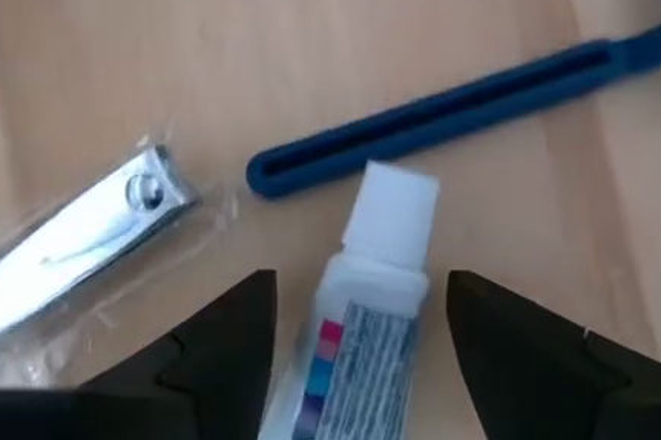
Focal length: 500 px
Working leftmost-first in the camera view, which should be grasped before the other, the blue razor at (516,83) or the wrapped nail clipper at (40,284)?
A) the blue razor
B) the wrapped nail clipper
B
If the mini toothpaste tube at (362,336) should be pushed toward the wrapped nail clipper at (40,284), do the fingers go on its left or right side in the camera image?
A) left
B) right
B
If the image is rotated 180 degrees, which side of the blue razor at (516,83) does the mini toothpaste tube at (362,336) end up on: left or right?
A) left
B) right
B
